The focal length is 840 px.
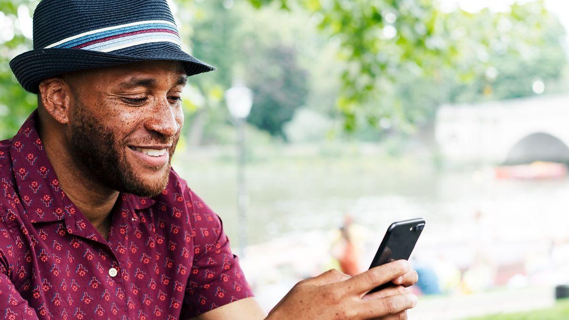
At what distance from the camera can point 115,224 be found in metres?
1.85

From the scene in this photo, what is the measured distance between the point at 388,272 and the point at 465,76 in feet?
23.9

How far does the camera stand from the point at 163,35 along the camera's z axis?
5.72 ft

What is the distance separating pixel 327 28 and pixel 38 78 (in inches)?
248

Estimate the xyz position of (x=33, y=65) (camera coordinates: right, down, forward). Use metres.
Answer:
(-0.51, -0.19, 1.73)

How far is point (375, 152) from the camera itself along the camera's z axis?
45.3 m

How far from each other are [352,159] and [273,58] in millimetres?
8406

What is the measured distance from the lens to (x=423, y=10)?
6970 mm

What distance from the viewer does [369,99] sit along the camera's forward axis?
801 cm

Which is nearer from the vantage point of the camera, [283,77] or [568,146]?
[568,146]

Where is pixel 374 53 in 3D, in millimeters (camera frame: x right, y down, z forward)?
(812, -958, 7552)

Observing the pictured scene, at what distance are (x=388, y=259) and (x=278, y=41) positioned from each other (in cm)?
4651

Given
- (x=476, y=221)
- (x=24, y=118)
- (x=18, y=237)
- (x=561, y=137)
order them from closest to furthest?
(x=18, y=237) < (x=24, y=118) < (x=476, y=221) < (x=561, y=137)

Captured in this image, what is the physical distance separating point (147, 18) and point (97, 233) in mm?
460

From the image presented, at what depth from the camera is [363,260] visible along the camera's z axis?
34.4ft

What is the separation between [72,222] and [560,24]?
144 ft

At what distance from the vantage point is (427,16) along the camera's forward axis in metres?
6.94

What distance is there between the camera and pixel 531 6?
7951 millimetres

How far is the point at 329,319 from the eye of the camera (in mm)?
1368

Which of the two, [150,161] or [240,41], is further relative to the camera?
[240,41]

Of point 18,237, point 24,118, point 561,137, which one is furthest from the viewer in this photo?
point 561,137

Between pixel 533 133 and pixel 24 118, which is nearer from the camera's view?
pixel 24 118

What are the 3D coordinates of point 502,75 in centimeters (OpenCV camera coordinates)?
(1224, -475, 4673)
